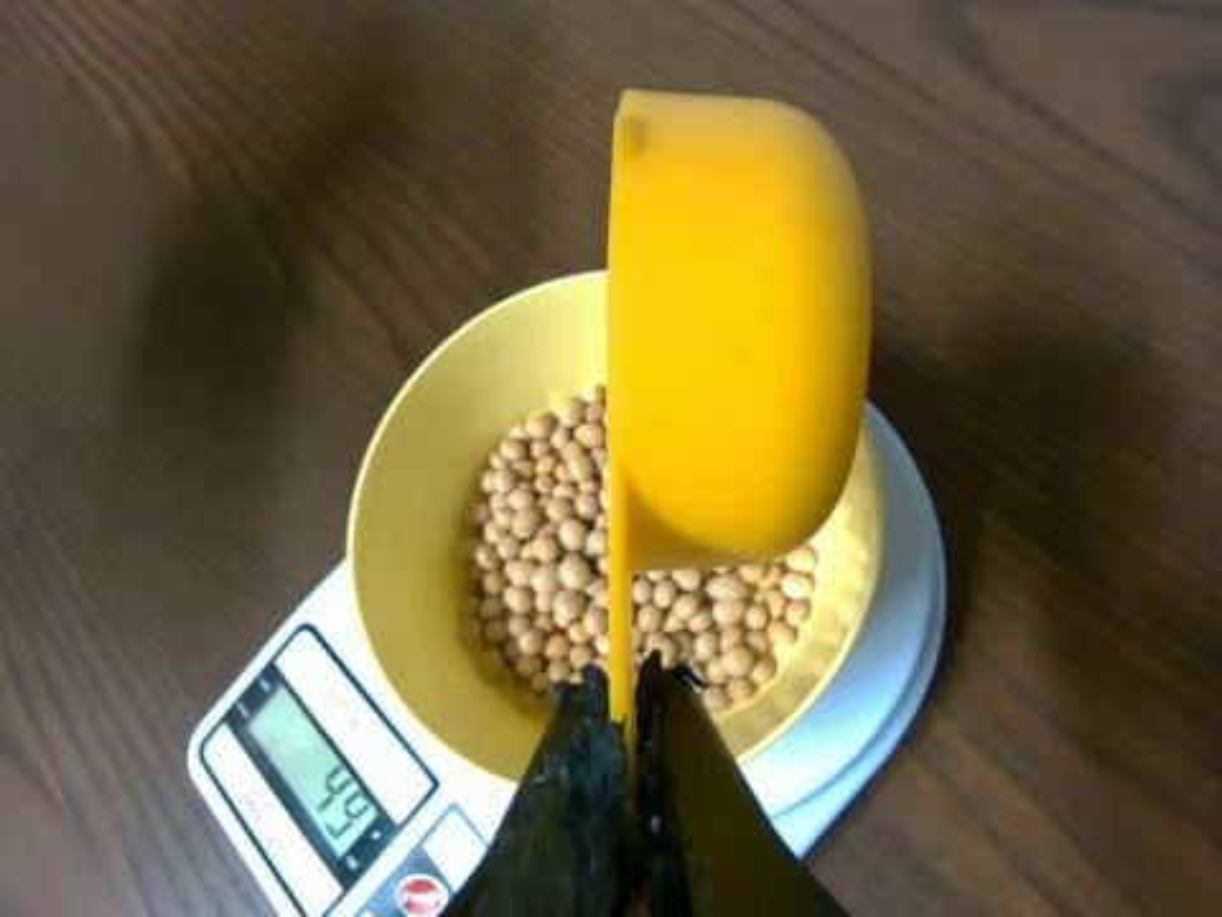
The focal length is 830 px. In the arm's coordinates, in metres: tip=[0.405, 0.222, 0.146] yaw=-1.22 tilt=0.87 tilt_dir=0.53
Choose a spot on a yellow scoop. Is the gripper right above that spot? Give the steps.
Yellow scoop: pixel (734, 334)
Going straight down, the gripper lands at: (714, 801)
Offset right in the picture ≈ 0.019 m
Offset up in the picture ≈ 0.042 m
Picture right, in the arm's axes = (cos(yaw), sin(yaw)) = (cos(-1.22), sin(-1.22)) = (0.344, -0.939)
Picture up, in the arm's axes = (-sin(yaw), cos(yaw)) = (0.939, 0.344)
Move = offset right × picture right + offset up × picture up = 0.019 × (0.344, -0.939) + 0.042 × (0.939, 0.344) = (0.046, -0.003) m
Target = tip + move = (0.405, 0.222) + (0.046, -0.003) = (0.451, 0.219) m
Length of the move = √(0.046² + (-0.003)²) = 0.046 m
Lined up (within 0.02 m)? 0.046 ≥ 0.02, so no
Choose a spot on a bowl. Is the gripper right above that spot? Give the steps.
Bowl: pixel (403, 508)
Going straight down, the gripper lands at: (714, 801)
Offset right in the picture ≈ -0.067 m
Offset up in the picture ≈ 0.064 m
Picture right, in the arm's axes = (cos(yaw), sin(yaw)) = (cos(-1.22), sin(-1.22)) = (0.344, -0.939)
Picture up, in the arm's axes = (-sin(yaw), cos(yaw)) = (0.939, 0.344)
Move = offset right × picture right + offset up × picture up = -0.067 × (0.344, -0.939) + 0.064 × (0.939, 0.344) = (0.037, 0.085) m
Target = tip + move = (0.405, 0.222) + (0.037, 0.085) = (0.442, 0.307) m
Length of the move = √(0.037² + 0.085²) = 0.093 m
Lined up (within 0.02 m)? 0.093 ≥ 0.02, so no
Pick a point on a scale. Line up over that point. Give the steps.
Scale: pixel (304, 742)
Going straight down, the gripper lands at: (714, 801)
Offset right in the picture ≈ -0.119 m
Offset up in the picture ≈ 0.015 m
Picture right, in the arm's axes = (cos(yaw), sin(yaw)) = (cos(-1.22), sin(-1.22)) = (0.344, -0.939)
Picture up, in the arm's axes = (-sin(yaw), cos(yaw)) = (0.939, 0.344)
Move = offset right × picture right + offset up × picture up = -0.119 × (0.344, -0.939) + 0.015 × (0.939, 0.344) = (-0.027, 0.117) m
Target = tip + move = (0.405, 0.222) + (-0.027, 0.117) = (0.378, 0.339) m
Length of the move = √((-0.027)² + 0.117²) = 0.120 m
Lined up already (within 0.02 m)? 0.120 ≥ 0.02, so no
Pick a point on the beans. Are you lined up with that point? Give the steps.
Beans: pixel (535, 548)
Going straight down, the gripper lands at: (714, 801)
Offset right in the picture ≈ -0.038 m
Offset up in the picture ≈ 0.057 m
Picture right, in the arm's axes = (cos(yaw), sin(yaw)) = (cos(-1.22), sin(-1.22)) = (0.344, -0.939)
Picture up, in the arm's axes = (-sin(yaw), cos(yaw)) = (0.939, 0.344)
Move = offset right × picture right + offset up × picture up = -0.038 × (0.344, -0.939) + 0.057 × (0.939, 0.344) = (0.040, 0.055) m
Target = tip + move = (0.405, 0.222) + (0.040, 0.055) = (0.445, 0.277) m
Length of the move = √(0.040² + 0.055²) = 0.068 m
Lined up (within 0.02 m)? 0.068 ≥ 0.02, so no
